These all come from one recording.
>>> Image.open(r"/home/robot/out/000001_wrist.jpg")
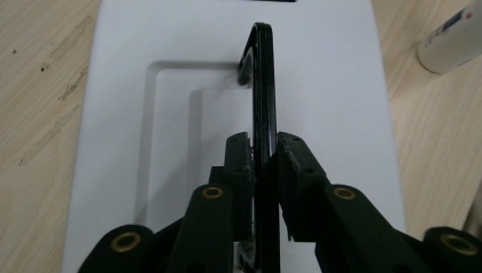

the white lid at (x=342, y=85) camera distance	0.15 m
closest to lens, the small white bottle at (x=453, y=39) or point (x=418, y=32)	the small white bottle at (x=453, y=39)
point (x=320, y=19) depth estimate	0.15 m
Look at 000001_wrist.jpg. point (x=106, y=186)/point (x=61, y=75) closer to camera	point (x=106, y=186)
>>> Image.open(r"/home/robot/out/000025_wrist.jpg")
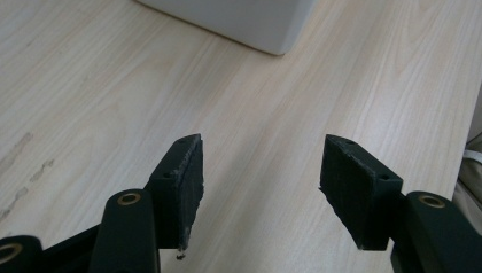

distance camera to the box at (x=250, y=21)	0.18 m
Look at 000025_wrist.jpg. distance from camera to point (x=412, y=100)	0.21 m
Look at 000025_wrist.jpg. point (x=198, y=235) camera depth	0.16 m
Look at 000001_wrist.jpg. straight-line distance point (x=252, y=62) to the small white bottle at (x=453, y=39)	0.14 m
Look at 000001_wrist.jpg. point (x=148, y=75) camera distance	0.14 m
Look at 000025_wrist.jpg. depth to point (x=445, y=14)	0.24 m
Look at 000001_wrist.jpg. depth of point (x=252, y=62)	0.11 m
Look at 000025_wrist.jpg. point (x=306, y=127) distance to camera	0.19 m
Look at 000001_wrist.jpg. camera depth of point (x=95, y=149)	0.13 m
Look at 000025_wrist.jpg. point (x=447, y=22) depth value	0.24 m
